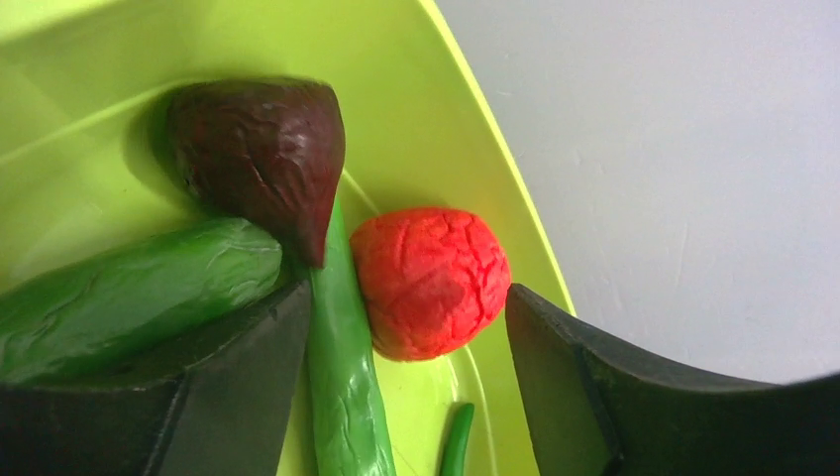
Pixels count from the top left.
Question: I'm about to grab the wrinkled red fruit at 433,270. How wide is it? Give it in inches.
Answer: Maybe 2.3 in.

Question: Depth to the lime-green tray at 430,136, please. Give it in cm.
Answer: Looks like 17.0 cm.

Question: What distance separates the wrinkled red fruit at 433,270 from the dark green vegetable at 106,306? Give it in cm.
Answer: Approximately 9.6 cm.

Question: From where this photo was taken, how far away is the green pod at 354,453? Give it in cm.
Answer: About 14.9 cm.

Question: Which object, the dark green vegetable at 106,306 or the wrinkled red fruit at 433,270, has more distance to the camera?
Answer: I'd go with the wrinkled red fruit.

